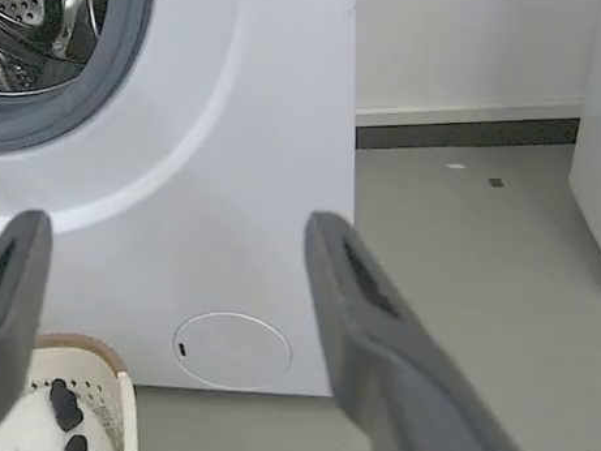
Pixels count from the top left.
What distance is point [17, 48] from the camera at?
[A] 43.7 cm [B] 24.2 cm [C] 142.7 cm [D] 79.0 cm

[D] 79.0 cm

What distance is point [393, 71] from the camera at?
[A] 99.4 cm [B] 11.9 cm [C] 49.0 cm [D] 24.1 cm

[A] 99.4 cm

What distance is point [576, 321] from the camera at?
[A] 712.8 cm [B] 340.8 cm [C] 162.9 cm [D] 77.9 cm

[D] 77.9 cm

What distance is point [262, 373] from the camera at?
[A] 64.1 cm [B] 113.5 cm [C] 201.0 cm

[A] 64.1 cm

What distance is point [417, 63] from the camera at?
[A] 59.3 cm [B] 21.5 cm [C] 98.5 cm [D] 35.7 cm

[C] 98.5 cm

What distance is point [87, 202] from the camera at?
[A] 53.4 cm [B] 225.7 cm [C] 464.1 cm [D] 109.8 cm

[A] 53.4 cm

